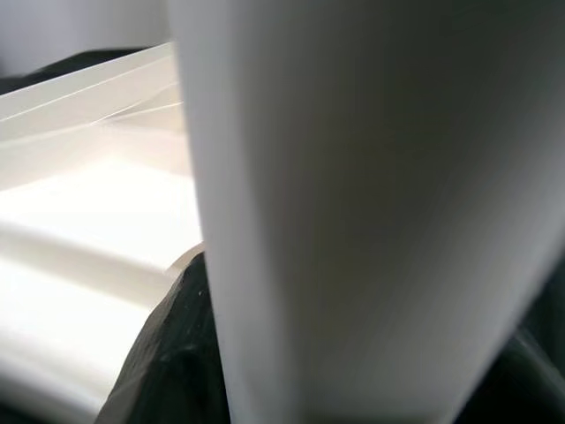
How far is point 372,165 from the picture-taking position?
5.2cm

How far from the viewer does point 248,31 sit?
0.06 meters

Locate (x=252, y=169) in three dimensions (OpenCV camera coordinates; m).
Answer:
(-0.005, -0.007, 0.061)

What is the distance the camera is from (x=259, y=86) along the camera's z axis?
0.06 metres

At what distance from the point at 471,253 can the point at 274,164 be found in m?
0.04

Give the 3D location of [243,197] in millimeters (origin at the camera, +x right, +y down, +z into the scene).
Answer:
(-7, -2, 63)

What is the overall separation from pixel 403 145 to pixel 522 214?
38mm

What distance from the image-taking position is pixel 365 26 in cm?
4.7

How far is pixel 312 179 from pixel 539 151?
44mm

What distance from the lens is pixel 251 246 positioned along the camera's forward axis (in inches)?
2.51

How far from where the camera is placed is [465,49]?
0.160ft

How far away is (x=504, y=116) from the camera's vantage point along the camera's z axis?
0.06 metres

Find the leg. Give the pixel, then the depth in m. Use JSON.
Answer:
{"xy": [353, 220], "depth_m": 0.055}

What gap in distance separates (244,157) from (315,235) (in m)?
0.02

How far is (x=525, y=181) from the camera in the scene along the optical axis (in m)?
0.07
